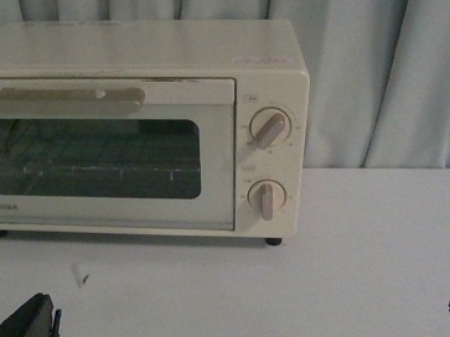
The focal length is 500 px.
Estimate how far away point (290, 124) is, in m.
0.392
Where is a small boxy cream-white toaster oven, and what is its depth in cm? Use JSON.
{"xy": [86, 93], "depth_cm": 39.3}
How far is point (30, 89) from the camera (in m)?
0.404
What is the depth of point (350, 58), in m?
0.539
